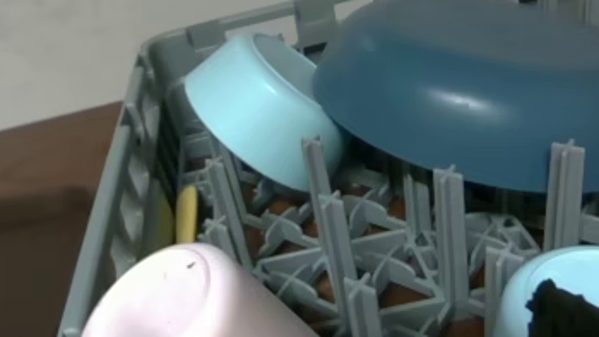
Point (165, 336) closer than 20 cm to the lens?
yep
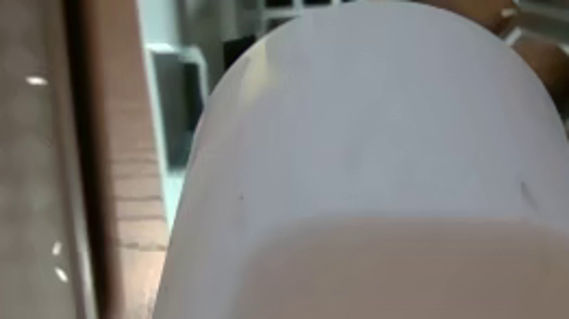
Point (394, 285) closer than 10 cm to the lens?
yep
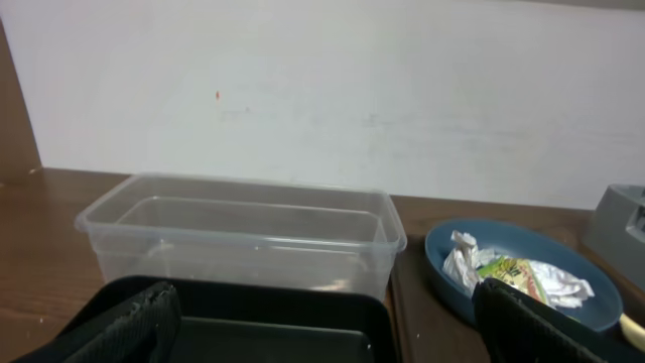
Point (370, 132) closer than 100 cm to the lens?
yep
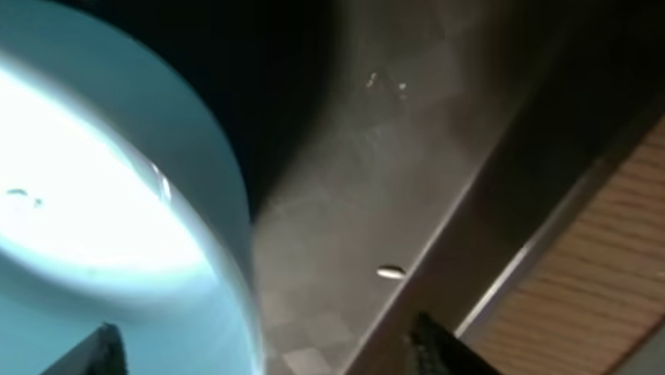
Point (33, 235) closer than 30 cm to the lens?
yep
